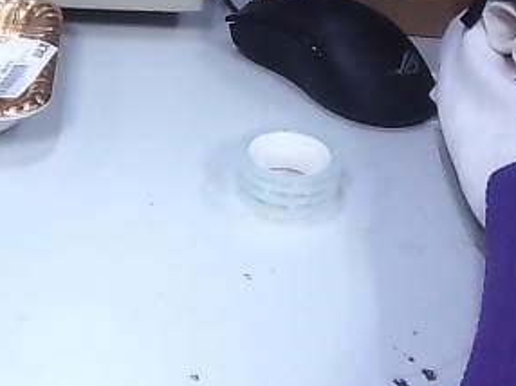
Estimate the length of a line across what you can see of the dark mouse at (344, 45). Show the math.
Physical span ≈ 5.5 cm
Opposite edges: (312, 96), (368, 8)
Span in the image = √((368 - 312)² + (96 - 8)²) = 104 px
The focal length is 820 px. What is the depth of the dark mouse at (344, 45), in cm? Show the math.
Distance from the camera = focal length × physical span / span in the image = 820 × 5.5 / 104 = 43.4 cm
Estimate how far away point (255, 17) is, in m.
0.455
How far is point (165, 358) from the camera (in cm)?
28.5
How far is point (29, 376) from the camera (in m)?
0.277
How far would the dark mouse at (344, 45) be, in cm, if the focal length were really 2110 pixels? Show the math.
Distance from the camera = focal length × physical span / span in the image = 2110 × 5.5 / 104 = 111.6 cm
